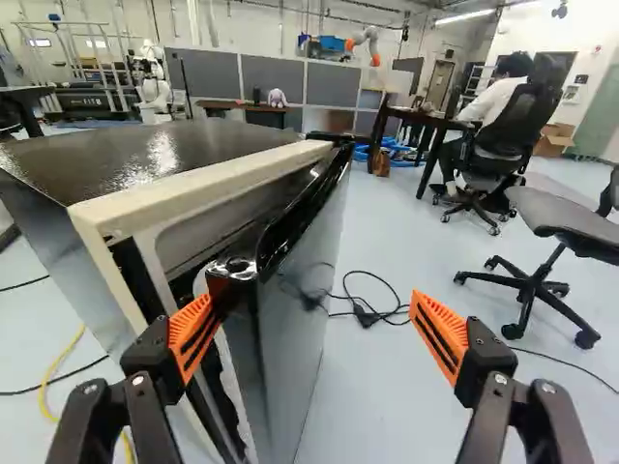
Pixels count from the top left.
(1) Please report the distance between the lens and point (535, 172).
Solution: roughly 373.6 centimeters
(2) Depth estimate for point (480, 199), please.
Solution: roughly 227.2 centimeters
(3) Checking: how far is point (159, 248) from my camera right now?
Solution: roughly 21.7 centimeters
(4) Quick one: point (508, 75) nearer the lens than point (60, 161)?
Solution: no
